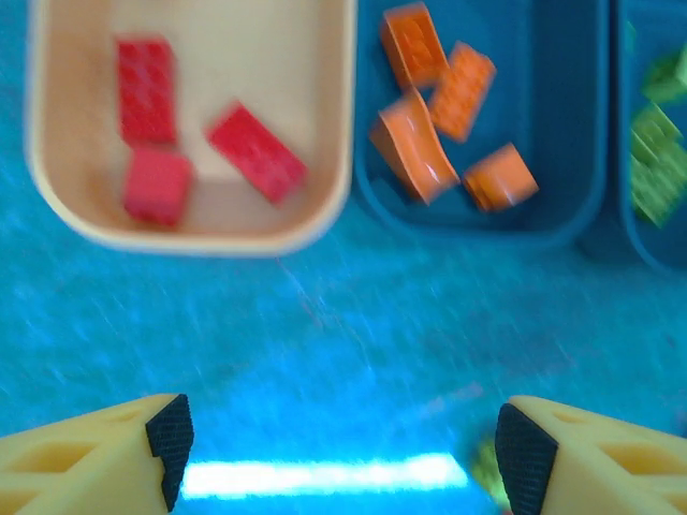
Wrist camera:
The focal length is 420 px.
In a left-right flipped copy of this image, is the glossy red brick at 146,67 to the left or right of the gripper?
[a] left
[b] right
[b] right
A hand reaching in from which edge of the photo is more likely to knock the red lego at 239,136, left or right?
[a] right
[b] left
[b] left
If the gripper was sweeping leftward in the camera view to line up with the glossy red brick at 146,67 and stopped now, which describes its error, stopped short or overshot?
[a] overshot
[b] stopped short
[b] stopped short
